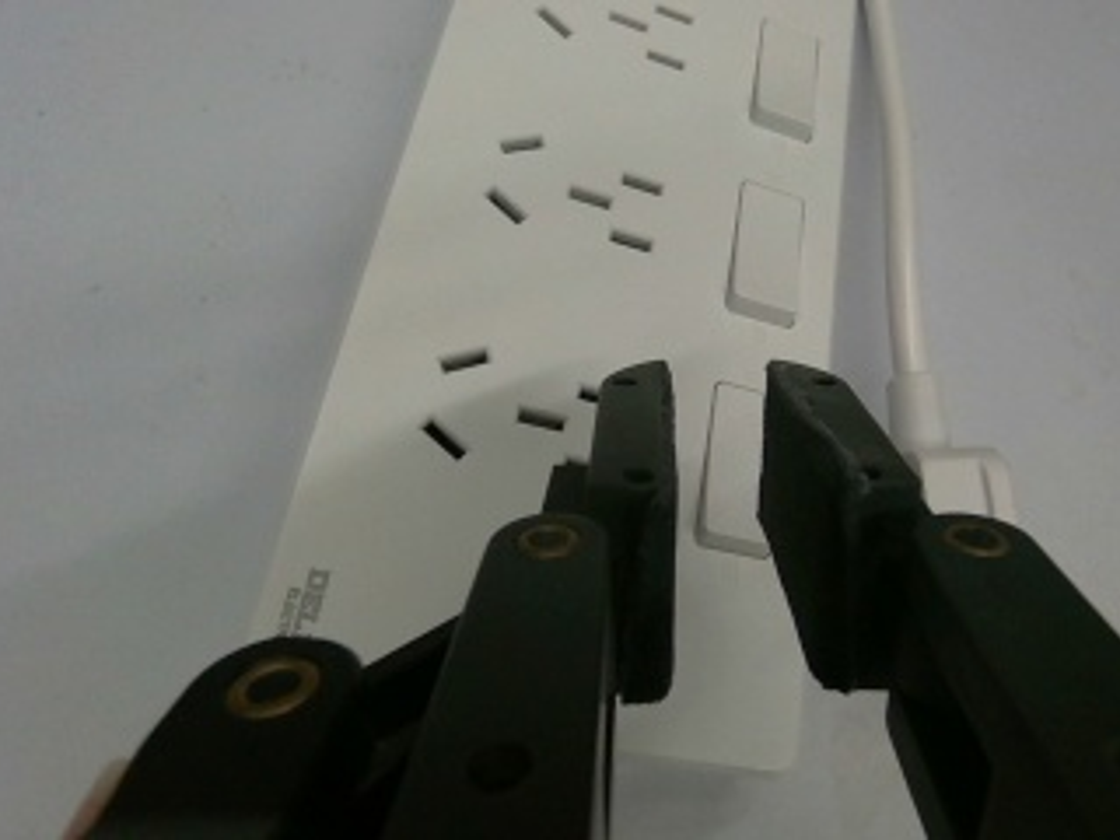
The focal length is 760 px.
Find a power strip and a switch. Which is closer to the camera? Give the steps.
Power strip: pixel (610, 236), depth ≈ 13.9 cm
Switch: pixel (785, 82), depth ≈ 15.9 cm
Compare the depths: 13.9 < 15.9
Answer: power strip
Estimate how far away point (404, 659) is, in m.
0.069
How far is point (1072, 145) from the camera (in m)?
0.219
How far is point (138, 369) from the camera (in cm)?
13.2
